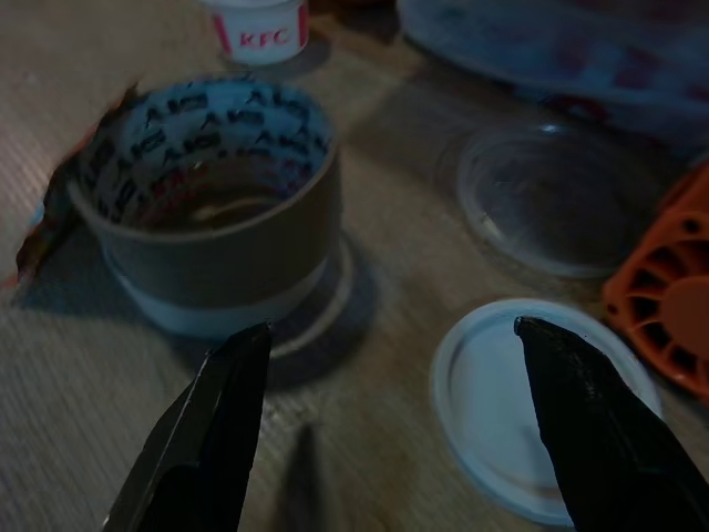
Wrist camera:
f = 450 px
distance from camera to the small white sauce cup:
24.3 cm
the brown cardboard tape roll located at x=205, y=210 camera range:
19.0 cm
